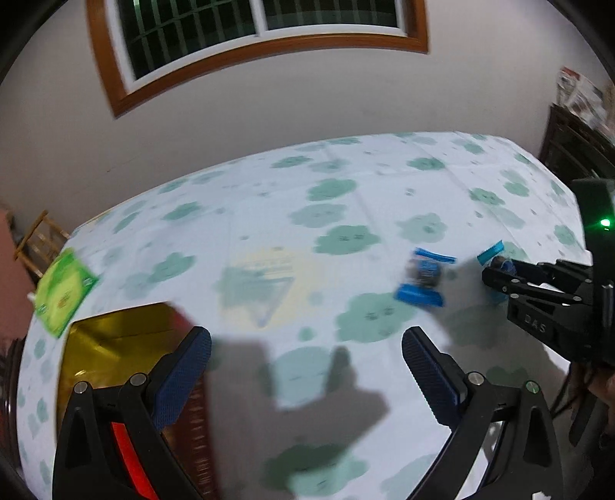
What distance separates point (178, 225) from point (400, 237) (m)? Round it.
Around 0.30 m, point to point.
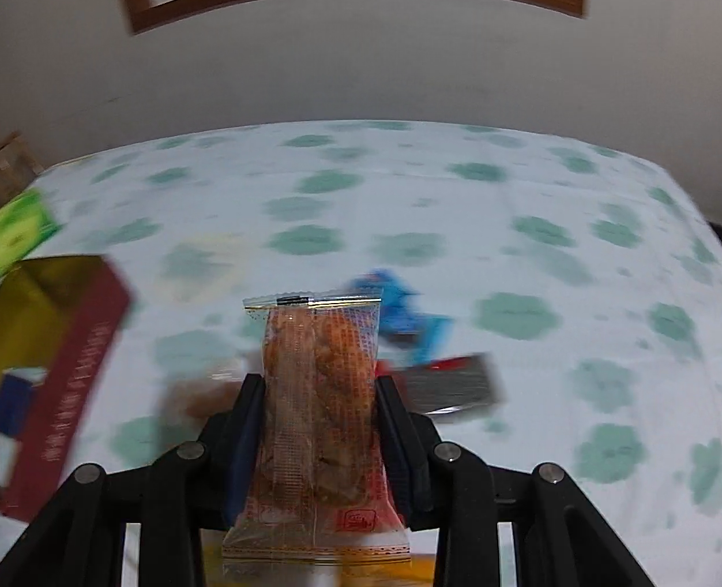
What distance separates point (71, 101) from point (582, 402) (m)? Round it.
Around 1.78 m, point to point.
